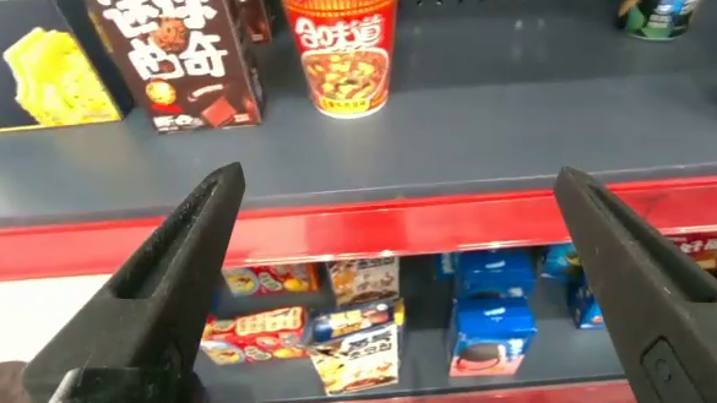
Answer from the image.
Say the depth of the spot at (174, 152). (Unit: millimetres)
319 millimetres
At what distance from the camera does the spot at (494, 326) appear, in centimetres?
48.6 centimetres
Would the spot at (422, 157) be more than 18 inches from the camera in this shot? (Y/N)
N
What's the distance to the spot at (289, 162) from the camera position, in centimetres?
30.1 centimetres
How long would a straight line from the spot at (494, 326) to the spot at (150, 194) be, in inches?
15.9 inches
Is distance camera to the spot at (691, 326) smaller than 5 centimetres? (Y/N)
N
